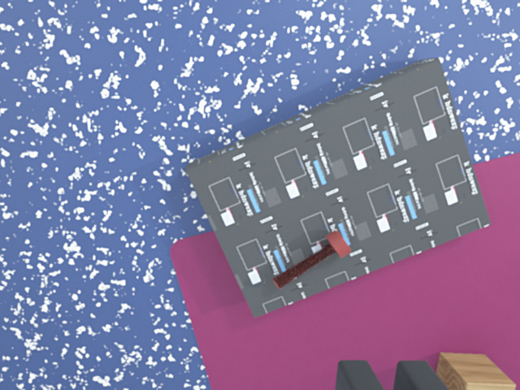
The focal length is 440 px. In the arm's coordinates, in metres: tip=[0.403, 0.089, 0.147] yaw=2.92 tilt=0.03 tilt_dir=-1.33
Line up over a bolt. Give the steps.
Bolt: at (314, 259)
Where the gripper would land: (263, 188)
Gap right in the image ≈ 0.038 m
Gap up in the image ≈ -0.049 m
Image right, in the arm's axes = (cos(yaw), sin(yaw)) = (cos(2.92), sin(2.92)) = (-0.976, 0.220)
Image up, in the arm's axes = (-sin(yaw), cos(yaw)) = (-0.220, -0.976)
Move = gap right * image right + gap up * image up = 0.038 * (-0.976, 0.220) + (-0.049) * (-0.220, -0.976) = (-0.026, 0.056) m
New position = tip + move = (0.403, 0.089) + (-0.026, 0.056) = (0.377, 0.145) m
Length of the move = sqrt((-0.026)^2 + 0.056^2) = 0.062 m
Lined up already (within 0.02 m)? 0.062 >= 0.02, so no
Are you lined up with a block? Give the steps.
Block: at (471, 373)
Where the gripper would land: (263, 188)
Gap right in the image ≈ 0.173 m
Gap up in the image ≈ -0.148 m
Image right, in the arm's axes = (cos(yaw), sin(yaw)) = (cos(2.92), sin(2.92)) = (-0.976, 0.220)
Image up, in the arm's axes = (-sin(yaw), cos(yaw)) = (-0.220, -0.976)
Move = gap right * image right + gap up * image up = 0.173 * (-0.976, 0.220) + (-0.148) * (-0.220, -0.976) = (-0.136, 0.183) m
New position = tip + move = (0.403, 0.089) + (-0.136, 0.183) = (0.267, 0.272) m
Length of the move = sqrt((-0.136)^2 + 0.183^2) = 0.228 m
Lined up (within 0.02 m)? 0.228 >= 0.02, so no
